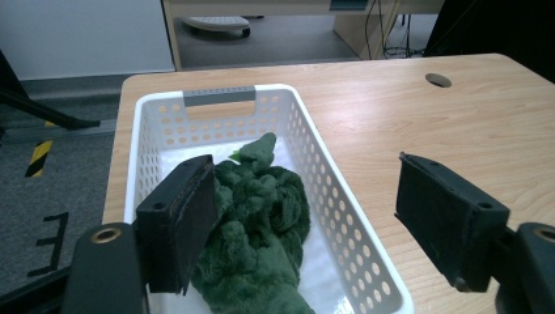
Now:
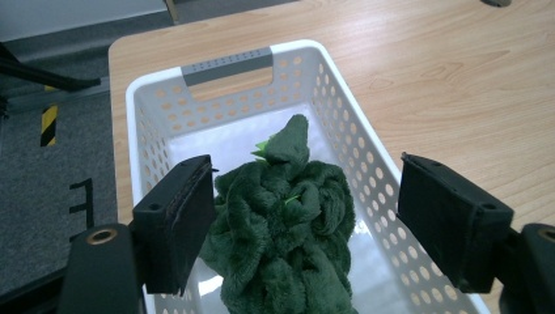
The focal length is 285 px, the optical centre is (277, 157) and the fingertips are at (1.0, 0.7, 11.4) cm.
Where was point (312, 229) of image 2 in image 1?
[270, 221]
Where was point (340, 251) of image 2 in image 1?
[294, 248]
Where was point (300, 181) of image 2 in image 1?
[263, 174]
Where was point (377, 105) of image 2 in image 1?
[339, 145]
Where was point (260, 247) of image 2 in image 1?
[224, 209]
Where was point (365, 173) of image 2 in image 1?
[325, 195]
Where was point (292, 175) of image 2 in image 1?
[258, 169]
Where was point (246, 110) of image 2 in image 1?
[230, 135]
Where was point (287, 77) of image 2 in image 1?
[266, 112]
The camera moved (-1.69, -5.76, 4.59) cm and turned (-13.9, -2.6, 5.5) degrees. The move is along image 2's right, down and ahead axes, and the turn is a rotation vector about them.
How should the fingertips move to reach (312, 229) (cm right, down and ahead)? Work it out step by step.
In image 1: (270, 221)
Lens distortion: small
Corrected for the turn = (270, 221) rotated by (13.9, 2.6, -5.5) degrees = (286, 151)
Shift in y = 151 - 229 = -78 px
Pixels from centre = 151 - 157 = -6 px
Depth = (focal length · move down - pixels from centre · move ahead) / shift = (285 · (-5.76) - (-6) · 4.59) / (-78) = (-1641.6 - (-27.54)) / (-78) = -1614.06 / (-78) = 20.7 cm
Right of the camera = (x - centre x) · depth / focal length = (312 - 277) · 20.7 / 285 = 2.5 cm
Down from the camera = (y - centre y) · depth / focal length = (229 - 157) · 20.7 / 285 = 5.2 cm
Offset = (right, down, depth) - fingertips = (2.5, 5.2, 20.7) - (1.0, 0.7, 11.4) = (1.5, 4.5, 9.3) cm
Between the fingers? no
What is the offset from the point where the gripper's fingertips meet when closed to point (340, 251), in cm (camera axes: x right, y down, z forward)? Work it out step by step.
In image 1: (294, 248)
Lens distortion: small
Corrected for the turn = (294, 248) rotated by (13.9, 2.6, -5.5) degrees = (311, 174)
Shift in y = 174 - 251 = -77 px
Pixels from centre = 174 - 157 = 17 px
Depth = (focal length · move down - pixels from centre · move ahead) / shift = (285 · (-5.76) - 17 · 4.59) / (-77) = (-1641.6 - 78.03) / (-77) = -1719.63 / (-77) = 22.3 cm
Right of the camera = (x - centre x) · depth / focal length = (340 - 277) · 22.3 / 285 = 4.9 cm
Down from the camera = (y - centre y) · depth / focal length = (251 - 157) · 22.3 / 285 = 7.4 cm
Offset = (right, down, depth) - fingertips = (4.9, 7.4, 22.3) - (1.0, 0.7, 11.4) = (3.9, 6.7, 10.9) cm
Between the fingers? no
